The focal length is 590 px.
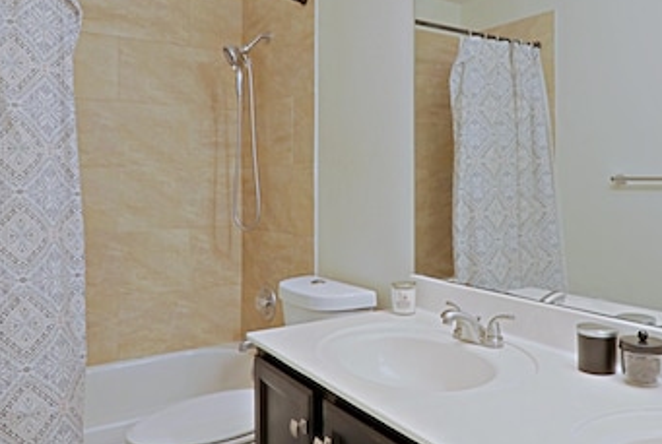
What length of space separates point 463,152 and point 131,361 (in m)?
1.85

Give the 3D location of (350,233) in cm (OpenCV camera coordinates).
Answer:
(8, 4, 219)

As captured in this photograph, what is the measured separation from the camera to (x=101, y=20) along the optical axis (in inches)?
109

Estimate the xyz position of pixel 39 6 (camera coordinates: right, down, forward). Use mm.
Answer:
(-1004, -763, 2188)

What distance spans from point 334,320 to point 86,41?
6.01 feet

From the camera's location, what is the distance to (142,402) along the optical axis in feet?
9.17

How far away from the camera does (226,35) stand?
10.1 ft

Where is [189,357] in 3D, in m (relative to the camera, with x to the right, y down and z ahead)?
(-0.63, 0.61, 2.91)

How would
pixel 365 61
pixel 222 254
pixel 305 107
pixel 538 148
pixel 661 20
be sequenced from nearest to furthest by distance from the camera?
pixel 661 20 → pixel 538 148 → pixel 365 61 → pixel 305 107 → pixel 222 254

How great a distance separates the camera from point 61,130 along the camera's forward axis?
222 centimetres

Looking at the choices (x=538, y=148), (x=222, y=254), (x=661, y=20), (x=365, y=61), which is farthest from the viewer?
(x=222, y=254)

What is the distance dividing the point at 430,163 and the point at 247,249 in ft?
4.92

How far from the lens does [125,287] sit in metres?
2.90

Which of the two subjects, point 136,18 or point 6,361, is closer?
point 6,361

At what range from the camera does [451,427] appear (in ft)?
3.20

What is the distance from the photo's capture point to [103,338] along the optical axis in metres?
2.85

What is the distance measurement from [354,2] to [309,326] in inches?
46.1

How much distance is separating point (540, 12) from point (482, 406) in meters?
0.95

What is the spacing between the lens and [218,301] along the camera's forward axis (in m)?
3.11

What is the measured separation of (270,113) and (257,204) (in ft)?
1.47

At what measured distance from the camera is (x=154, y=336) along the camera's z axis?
296 centimetres

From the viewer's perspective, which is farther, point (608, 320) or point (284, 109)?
point (284, 109)

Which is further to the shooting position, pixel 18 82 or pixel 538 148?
pixel 18 82
